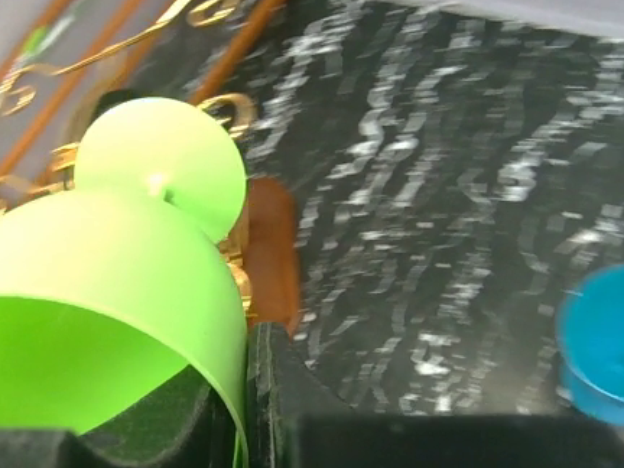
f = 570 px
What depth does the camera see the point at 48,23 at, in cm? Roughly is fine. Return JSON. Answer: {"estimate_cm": 71}
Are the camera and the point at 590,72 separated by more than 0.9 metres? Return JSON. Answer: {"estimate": false}
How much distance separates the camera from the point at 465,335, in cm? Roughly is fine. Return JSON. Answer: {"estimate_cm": 54}
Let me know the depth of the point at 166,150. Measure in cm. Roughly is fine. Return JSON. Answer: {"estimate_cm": 24}
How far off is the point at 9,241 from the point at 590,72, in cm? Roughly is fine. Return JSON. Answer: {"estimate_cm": 62}
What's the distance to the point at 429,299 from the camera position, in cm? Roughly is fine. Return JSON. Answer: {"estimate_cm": 56}
